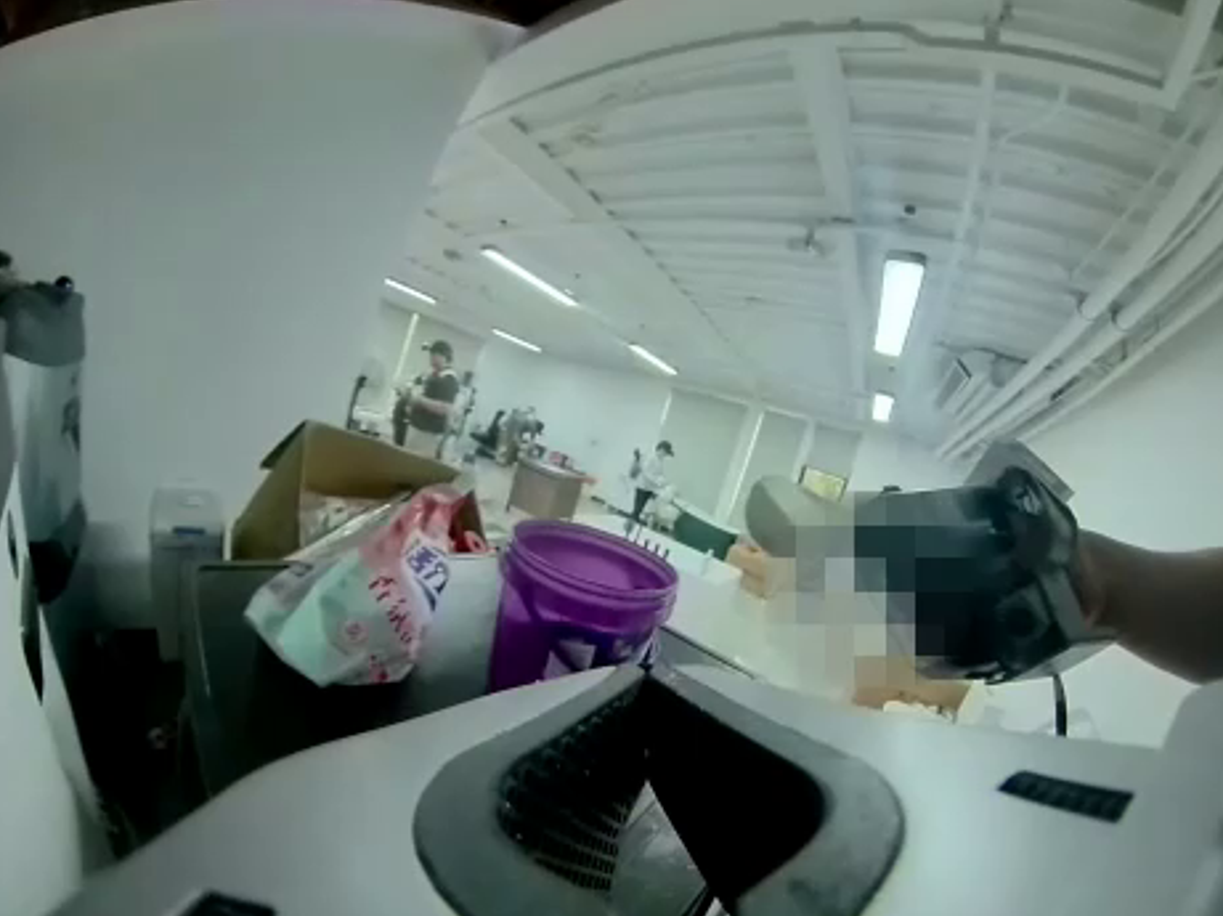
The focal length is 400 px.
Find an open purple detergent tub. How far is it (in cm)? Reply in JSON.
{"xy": [579, 593], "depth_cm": 29.3}
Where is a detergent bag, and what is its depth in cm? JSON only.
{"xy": [367, 582], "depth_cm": 29.3}
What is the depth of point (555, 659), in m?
0.298
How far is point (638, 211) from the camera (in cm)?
244.2
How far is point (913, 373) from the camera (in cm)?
311.0
